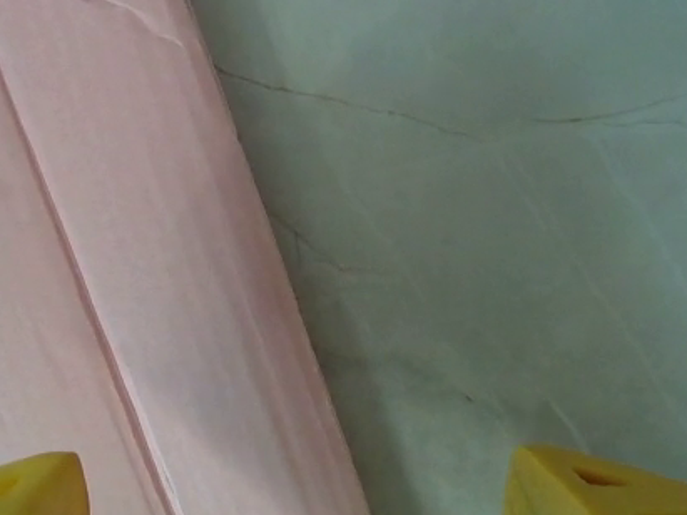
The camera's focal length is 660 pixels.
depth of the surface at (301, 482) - 11.4 centimetres
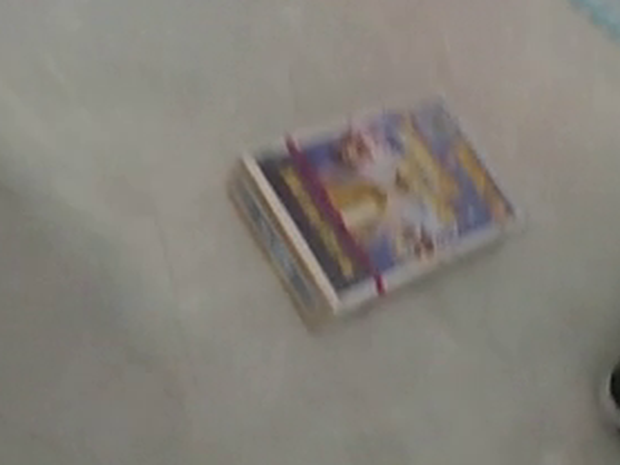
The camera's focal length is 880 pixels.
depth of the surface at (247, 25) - 33.5 centimetres
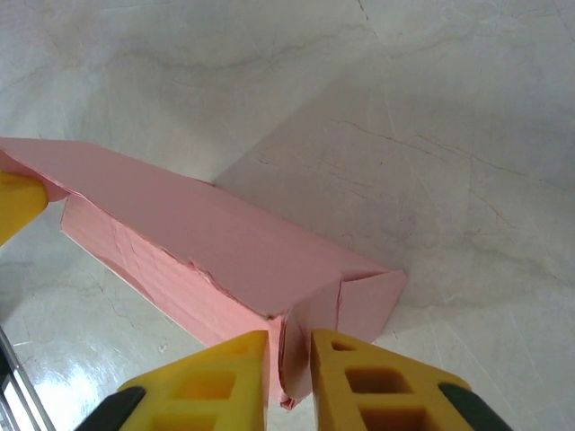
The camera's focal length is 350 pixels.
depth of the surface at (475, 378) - 17.4 centimetres
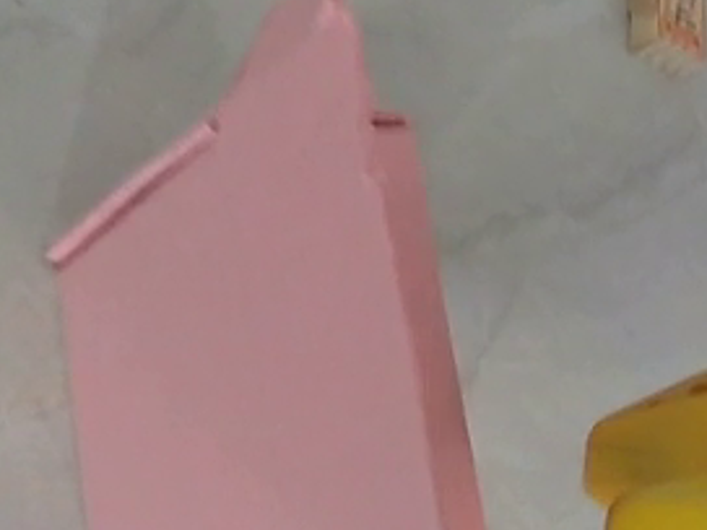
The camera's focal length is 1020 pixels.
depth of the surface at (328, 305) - 15.2 centimetres
